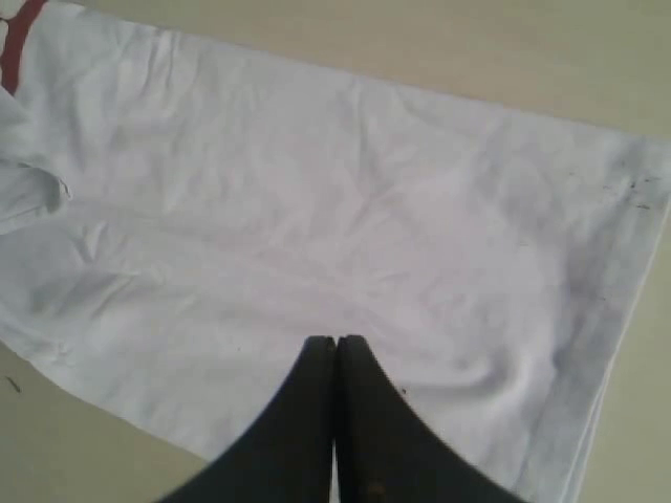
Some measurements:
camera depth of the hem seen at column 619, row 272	11.0in.
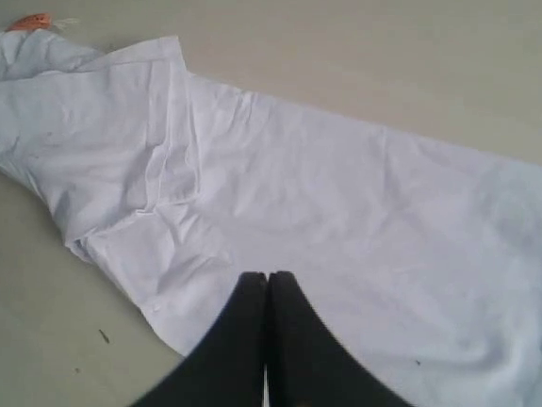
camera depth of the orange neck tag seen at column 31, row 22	20.6in.
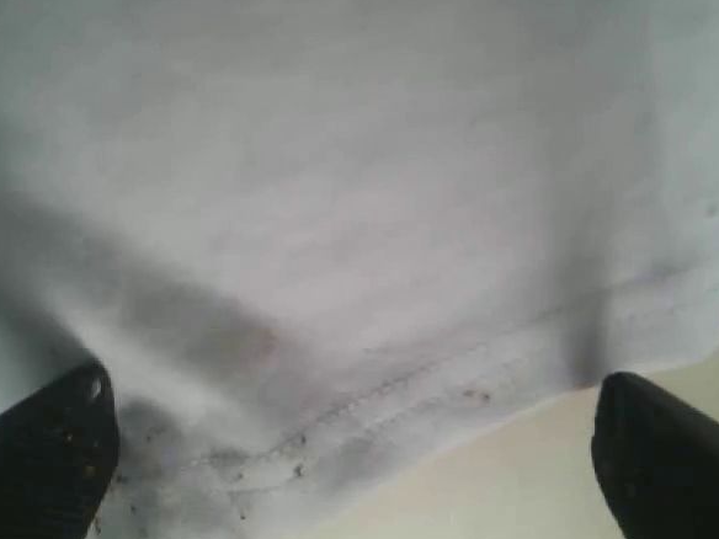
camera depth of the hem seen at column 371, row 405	5.4in.
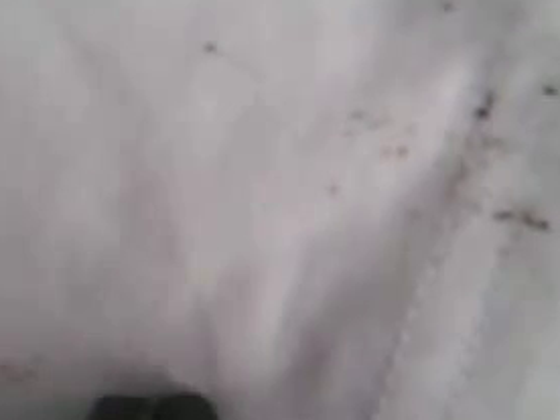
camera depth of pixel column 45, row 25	4.5in.
